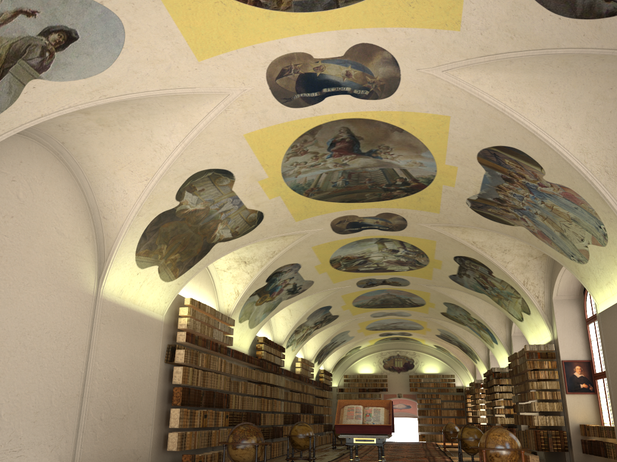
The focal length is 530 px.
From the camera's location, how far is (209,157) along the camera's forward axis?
11.6 metres

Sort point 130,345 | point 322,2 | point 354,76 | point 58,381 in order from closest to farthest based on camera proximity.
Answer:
1. point 322,2
2. point 354,76
3. point 58,381
4. point 130,345

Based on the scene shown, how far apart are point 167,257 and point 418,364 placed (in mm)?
32068

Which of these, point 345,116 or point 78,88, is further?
point 345,116

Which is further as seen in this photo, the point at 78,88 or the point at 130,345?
the point at 130,345

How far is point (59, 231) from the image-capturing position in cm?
1062

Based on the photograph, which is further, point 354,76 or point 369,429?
point 369,429

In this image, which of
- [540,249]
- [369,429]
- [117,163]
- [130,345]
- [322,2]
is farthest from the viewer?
[540,249]

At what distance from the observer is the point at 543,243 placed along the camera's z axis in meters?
13.5

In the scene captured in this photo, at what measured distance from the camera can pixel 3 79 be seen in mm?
7510

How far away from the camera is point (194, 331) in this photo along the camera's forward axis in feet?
51.0

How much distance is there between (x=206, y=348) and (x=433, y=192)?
808 cm

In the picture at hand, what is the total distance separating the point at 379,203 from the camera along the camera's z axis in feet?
50.7

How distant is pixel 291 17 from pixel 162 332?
9.43 metres

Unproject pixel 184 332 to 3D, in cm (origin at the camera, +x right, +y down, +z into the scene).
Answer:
(-348, 254, 1494)

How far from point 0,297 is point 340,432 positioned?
738 centimetres

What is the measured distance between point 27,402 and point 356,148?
331 inches

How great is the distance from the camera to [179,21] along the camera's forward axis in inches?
317

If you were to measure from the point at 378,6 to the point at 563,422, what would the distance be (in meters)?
13.6

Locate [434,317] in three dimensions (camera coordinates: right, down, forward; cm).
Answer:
(715, 429, 3025)

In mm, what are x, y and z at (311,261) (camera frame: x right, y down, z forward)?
(124, 760, 19954)

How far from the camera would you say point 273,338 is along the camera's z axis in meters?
26.5

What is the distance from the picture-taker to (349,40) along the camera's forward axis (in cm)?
881
